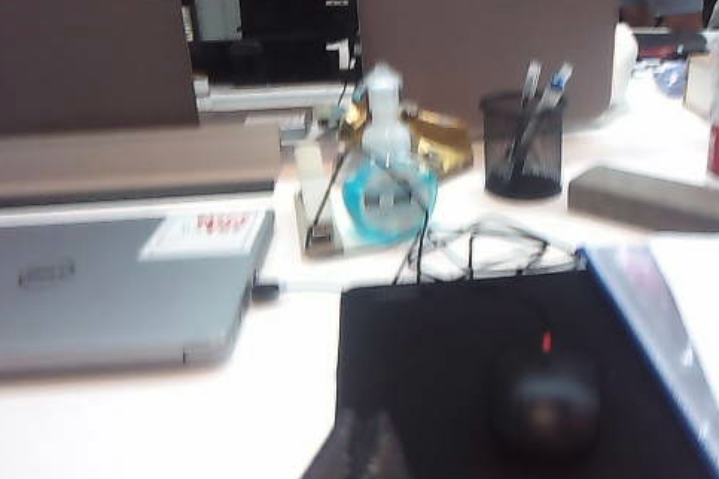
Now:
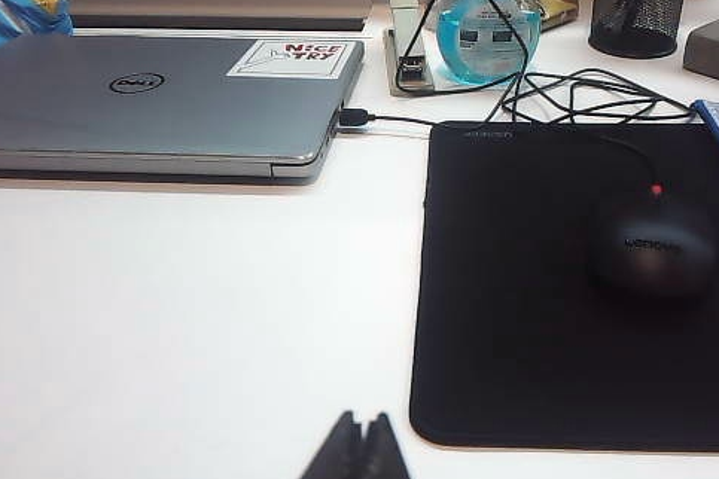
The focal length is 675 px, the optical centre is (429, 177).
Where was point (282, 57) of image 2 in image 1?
[193, 234]
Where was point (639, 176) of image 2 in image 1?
[532, 327]
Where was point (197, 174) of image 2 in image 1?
[109, 367]
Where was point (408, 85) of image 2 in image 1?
[318, 249]
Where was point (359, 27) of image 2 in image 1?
[270, 188]
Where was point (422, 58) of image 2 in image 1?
[330, 222]
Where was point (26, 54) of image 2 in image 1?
out of view
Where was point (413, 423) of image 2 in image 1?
out of view
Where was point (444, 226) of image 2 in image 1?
[356, 399]
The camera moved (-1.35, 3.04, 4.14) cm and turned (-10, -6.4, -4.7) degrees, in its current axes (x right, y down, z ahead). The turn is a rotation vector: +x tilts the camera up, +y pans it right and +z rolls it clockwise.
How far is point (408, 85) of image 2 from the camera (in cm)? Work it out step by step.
Same point in image 1: (318, 249)
Lens distortion: small
Without the rotation = (318, 249) rotated by (10, 6.4, 4.7) degrees = (394, 125)
Shift in y = 125 - 85 = 40 px
Pixels from centre = 125 - 177 = -52 px
Depth = (focal length * move down - pixels from centre * move ahead) / shift = (675 * 3.04 - (-52) * 4.14) / 40 = (2052 - (-215.28)) / 40 = 2267.28 / 40 = 56.7 cm
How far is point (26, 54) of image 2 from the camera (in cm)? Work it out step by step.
Same point in image 1: out of view, so can't triangulate
Depth: about 59.1 cm
